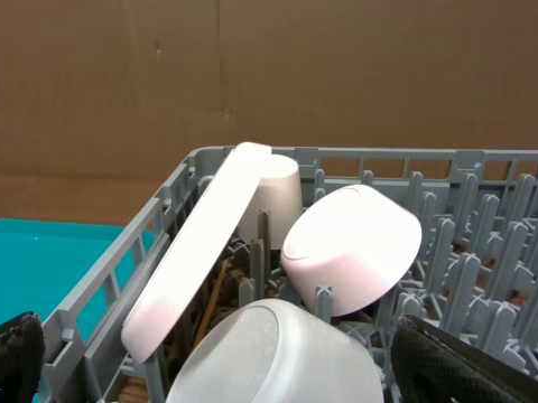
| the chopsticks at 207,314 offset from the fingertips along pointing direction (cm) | 18.2 |
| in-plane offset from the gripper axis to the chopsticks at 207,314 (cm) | 0.9 left; 15.7 down |
